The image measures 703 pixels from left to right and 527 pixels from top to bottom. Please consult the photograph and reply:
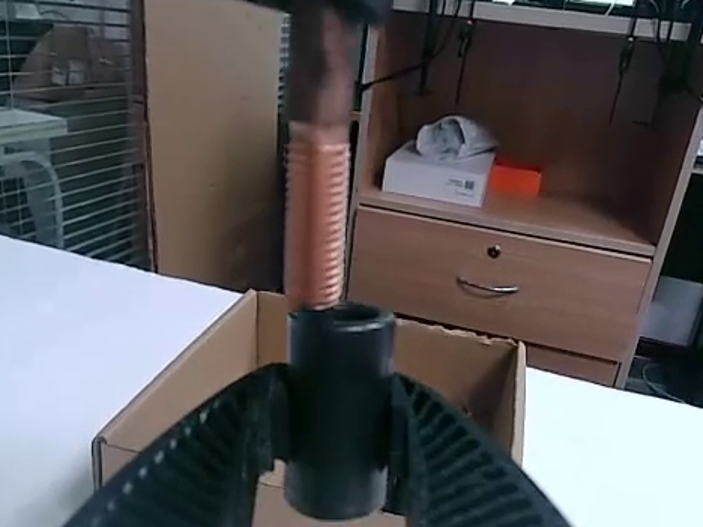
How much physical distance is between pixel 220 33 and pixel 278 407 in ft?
3.122

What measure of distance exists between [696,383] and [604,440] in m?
1.219

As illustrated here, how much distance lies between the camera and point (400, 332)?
0.337m

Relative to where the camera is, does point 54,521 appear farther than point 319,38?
Yes

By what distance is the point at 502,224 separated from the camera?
37.31 inches

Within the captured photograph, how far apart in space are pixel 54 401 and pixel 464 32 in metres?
0.865

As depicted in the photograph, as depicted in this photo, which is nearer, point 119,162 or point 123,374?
point 123,374

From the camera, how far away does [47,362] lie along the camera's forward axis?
36.1 cm

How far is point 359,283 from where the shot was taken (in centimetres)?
100.7

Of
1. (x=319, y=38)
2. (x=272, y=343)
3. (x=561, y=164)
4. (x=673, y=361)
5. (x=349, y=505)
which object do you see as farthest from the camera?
(x=673, y=361)

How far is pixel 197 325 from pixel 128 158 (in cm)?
56.7

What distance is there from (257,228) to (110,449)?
0.978 metres

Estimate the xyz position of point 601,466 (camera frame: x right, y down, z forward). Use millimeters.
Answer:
(118, 95, 321)

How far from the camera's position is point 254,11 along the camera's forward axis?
1.058 m

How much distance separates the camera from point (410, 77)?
1.105 meters

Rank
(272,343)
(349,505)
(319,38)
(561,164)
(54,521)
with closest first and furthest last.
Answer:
(319,38) < (349,505) < (54,521) < (272,343) < (561,164)

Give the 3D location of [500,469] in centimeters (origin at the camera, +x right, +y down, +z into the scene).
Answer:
(2.2, 3.0, 9.8)

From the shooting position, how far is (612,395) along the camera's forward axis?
1.242 feet

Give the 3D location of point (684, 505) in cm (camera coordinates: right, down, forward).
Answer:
(14.7, 10.7, 30.1)

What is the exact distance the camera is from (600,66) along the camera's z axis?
1.049m

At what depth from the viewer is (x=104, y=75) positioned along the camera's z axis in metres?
0.895

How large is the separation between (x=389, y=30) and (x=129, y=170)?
1.333 feet
